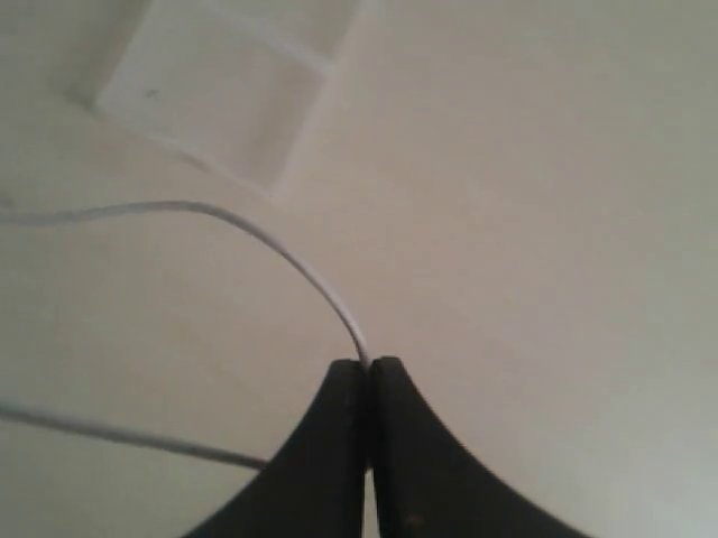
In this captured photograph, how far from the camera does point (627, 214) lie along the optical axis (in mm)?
377

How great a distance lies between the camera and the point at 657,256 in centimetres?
37.8

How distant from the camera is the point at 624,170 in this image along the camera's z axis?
379 mm

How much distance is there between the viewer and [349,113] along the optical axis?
0.349m

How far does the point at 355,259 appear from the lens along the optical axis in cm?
34.2

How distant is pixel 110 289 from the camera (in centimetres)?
31.5

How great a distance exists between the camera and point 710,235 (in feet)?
1.266

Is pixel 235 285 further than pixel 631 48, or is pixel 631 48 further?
pixel 631 48

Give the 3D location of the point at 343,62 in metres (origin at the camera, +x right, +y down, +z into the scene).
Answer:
(-0.009, -0.117, 0.350)

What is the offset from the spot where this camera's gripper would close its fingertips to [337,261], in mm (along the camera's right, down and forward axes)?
(-14, -24, 220)

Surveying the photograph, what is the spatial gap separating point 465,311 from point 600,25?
0.223m

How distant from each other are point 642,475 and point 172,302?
1.038 ft

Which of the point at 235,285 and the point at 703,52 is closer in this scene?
the point at 235,285

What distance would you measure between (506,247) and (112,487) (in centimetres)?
27.3

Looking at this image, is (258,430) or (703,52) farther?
(703,52)

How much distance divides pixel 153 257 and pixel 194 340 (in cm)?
5.4

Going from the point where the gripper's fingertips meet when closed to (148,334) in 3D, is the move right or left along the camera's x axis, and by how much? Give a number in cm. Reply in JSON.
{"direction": "left", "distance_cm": 12.1}

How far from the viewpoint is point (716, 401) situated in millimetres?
374

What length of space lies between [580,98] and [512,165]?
0.230 feet

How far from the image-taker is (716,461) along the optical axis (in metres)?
0.369

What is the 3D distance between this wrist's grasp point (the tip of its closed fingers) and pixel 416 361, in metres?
0.230

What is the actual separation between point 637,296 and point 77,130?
0.364 meters

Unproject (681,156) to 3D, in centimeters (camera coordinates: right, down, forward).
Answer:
(22.5, -6.3, 38.8)

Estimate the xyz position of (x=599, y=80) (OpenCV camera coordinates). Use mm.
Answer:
(166, -115, 383)

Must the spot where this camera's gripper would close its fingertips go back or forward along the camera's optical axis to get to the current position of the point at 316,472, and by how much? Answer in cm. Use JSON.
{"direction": "back", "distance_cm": 4.4}
